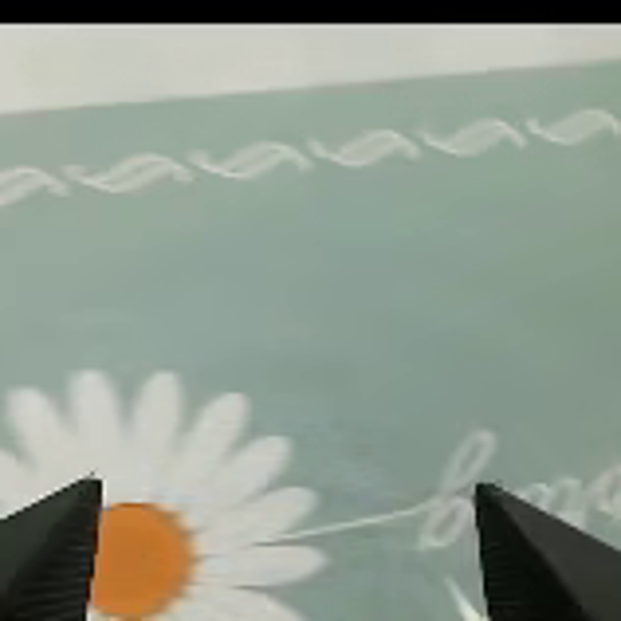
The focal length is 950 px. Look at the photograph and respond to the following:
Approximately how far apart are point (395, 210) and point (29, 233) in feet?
0.354

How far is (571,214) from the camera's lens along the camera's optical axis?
1.011ft

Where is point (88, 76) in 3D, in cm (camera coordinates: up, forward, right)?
(6.4, 26.1, -6.0)

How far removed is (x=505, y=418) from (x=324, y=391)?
0.064 metres

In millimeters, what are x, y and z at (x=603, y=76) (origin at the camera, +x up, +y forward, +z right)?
(73, 303, 92)

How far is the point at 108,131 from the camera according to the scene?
10.43 inches

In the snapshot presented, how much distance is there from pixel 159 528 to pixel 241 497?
2.7 cm

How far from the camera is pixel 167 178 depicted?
27.1cm

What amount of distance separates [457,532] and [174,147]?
15.6 cm

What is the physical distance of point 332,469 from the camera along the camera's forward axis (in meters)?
0.300

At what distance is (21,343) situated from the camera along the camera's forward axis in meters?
0.268

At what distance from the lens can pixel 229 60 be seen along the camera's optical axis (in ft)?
0.887

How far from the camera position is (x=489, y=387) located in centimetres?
31.0

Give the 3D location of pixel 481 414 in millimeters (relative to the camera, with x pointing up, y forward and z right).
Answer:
(-34, 311, 56)

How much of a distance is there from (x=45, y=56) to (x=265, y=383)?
0.112 meters

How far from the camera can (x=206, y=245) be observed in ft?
0.911

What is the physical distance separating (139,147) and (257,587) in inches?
5.57

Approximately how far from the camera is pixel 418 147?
0.953 ft
